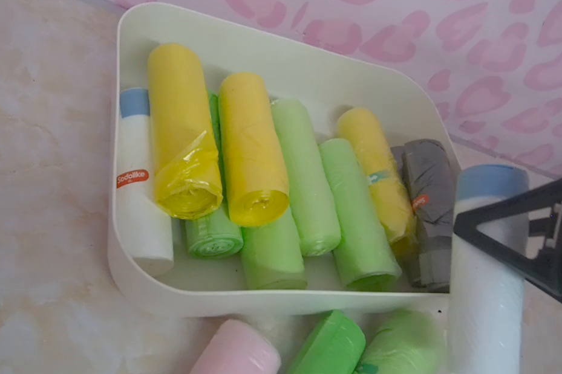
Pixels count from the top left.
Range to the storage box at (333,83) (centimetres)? about 46.5 centimetres
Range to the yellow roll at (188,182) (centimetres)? about 28.0 centimetres
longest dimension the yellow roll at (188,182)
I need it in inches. about 5.4 inches
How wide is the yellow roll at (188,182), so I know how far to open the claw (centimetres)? about 4.5 centimetres
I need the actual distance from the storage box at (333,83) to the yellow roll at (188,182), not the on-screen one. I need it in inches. about 10.3 inches
